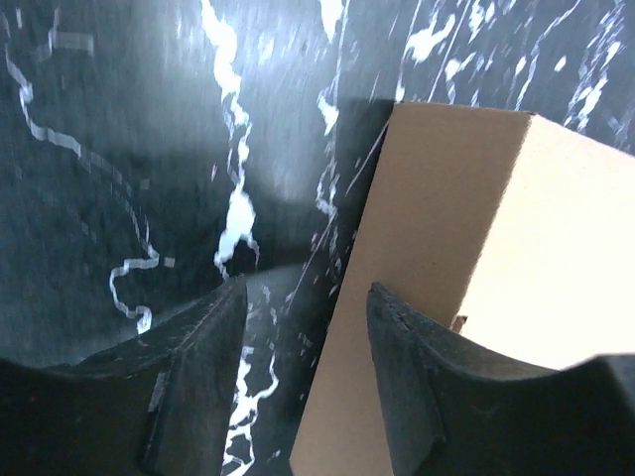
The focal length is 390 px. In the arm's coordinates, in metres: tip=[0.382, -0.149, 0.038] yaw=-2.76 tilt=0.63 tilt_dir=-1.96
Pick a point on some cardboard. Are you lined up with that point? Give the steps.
Cardboard: pixel (499, 217)
Going straight down, the gripper lands at: (287, 269)
Gap right in the image ≈ 0.038 m
Gap up in the image ≈ 0.040 m
Image right, in the arm's axes = (cos(yaw), sin(yaw)) = (cos(-2.76), sin(-2.76)) = (-0.928, -0.372)
Image up, in the arm's axes = (-sin(yaw), cos(yaw)) = (0.372, -0.928)
Move = gap right × image right + gap up × image up = 0.038 × (-0.928, -0.372) + 0.040 × (0.372, -0.928) = (-0.020, -0.051) m
New position = tip + move = (0.382, -0.149) + (-0.020, -0.051) = (0.362, -0.200) m
Distance to move = √((-0.020)² + (-0.051)²) = 0.055 m
Lined up (within 0.02 m)? 0.055 ≥ 0.02, so no
